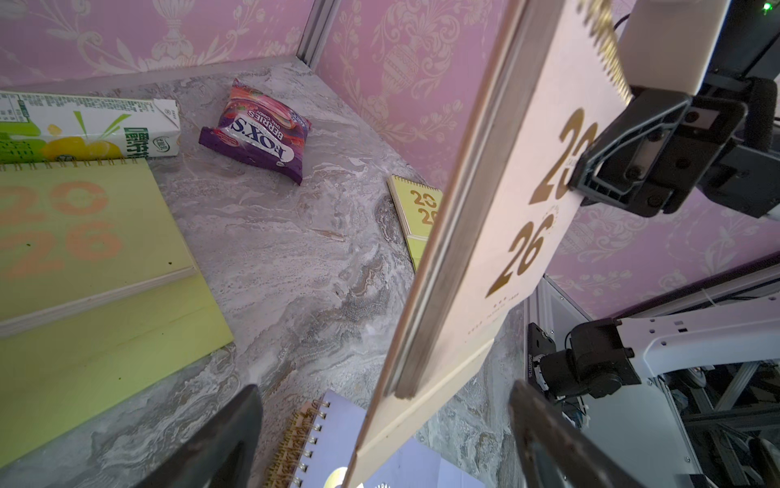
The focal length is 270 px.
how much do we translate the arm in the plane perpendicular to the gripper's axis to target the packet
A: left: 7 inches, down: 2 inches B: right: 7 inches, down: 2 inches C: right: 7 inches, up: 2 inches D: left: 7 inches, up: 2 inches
D
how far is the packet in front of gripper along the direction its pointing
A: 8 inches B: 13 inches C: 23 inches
B
